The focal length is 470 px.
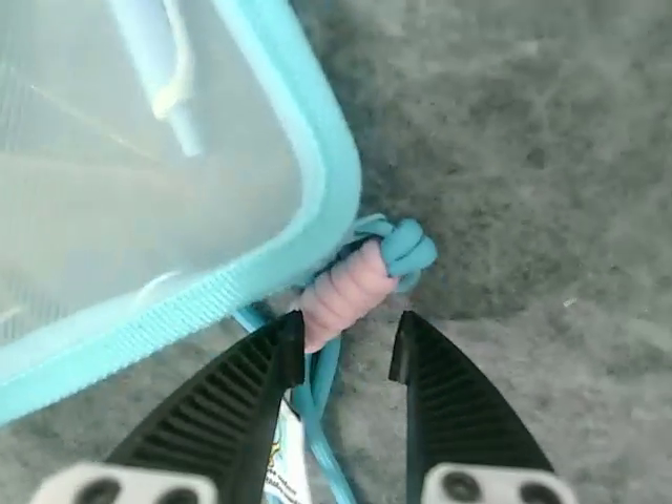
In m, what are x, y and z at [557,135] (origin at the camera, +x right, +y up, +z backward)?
(0.055, 0.031, -0.125)

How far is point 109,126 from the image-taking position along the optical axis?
136mm

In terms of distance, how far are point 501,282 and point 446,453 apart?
2.61 inches

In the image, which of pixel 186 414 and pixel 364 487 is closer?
pixel 186 414

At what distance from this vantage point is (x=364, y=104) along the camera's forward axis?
0.129m

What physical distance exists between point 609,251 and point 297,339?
0.089m

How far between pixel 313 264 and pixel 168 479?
0.068m

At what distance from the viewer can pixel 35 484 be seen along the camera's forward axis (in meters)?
0.181

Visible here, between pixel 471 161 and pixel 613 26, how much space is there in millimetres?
45

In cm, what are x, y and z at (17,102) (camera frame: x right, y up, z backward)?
(-9.5, 4.3, -13.6)

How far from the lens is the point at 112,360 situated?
14.6cm

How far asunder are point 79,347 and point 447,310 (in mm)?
113

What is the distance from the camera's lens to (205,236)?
0.464 feet

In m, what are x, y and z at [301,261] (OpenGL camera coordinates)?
(-0.012, -0.003, -0.130)

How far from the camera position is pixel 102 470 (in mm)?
74

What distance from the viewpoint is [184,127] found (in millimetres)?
134

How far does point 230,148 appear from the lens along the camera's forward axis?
13.4 cm

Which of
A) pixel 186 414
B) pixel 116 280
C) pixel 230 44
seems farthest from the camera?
pixel 116 280

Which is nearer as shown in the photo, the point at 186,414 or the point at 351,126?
the point at 186,414

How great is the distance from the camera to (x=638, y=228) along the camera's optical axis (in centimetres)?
12.9

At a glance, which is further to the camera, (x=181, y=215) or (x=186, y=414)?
(x=181, y=215)

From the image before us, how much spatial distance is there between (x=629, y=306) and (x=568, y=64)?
6.9cm

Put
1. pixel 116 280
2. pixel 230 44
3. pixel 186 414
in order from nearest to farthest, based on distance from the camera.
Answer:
1. pixel 186 414
2. pixel 230 44
3. pixel 116 280
